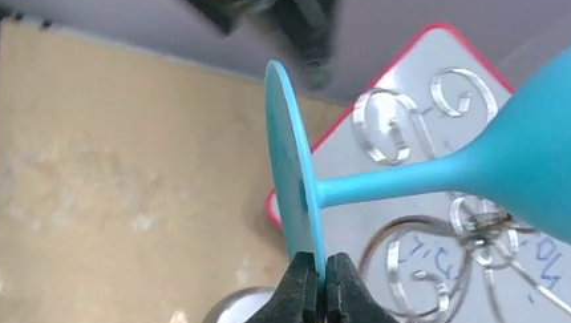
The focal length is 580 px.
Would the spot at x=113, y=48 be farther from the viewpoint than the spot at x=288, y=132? yes
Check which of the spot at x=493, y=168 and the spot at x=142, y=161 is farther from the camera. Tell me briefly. The spot at x=142, y=161 sits farther back.
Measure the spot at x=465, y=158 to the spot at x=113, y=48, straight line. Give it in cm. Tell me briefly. About 63.1cm apart.
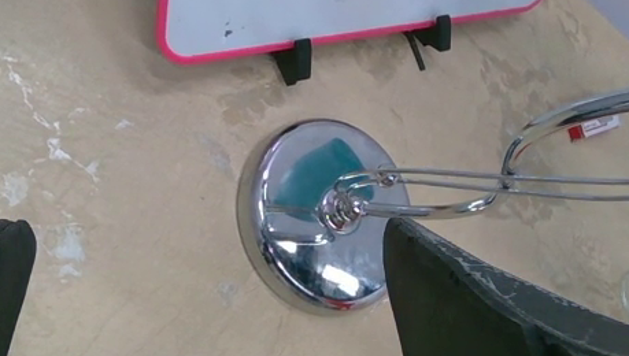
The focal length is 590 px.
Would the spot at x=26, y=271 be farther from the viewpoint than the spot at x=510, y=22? no
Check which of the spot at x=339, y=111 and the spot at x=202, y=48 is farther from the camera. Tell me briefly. The spot at x=339, y=111 sits farther back.
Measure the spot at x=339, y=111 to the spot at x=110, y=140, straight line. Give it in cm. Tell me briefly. About 19.3cm apart.
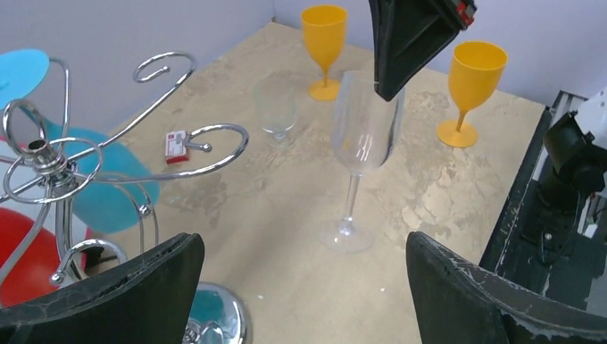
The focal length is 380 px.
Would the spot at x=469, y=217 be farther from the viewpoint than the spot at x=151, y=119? no
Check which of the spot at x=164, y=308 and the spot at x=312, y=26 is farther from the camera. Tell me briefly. The spot at x=312, y=26 sits farther back.
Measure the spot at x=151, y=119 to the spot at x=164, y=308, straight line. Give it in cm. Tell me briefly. About 73.6cm apart.
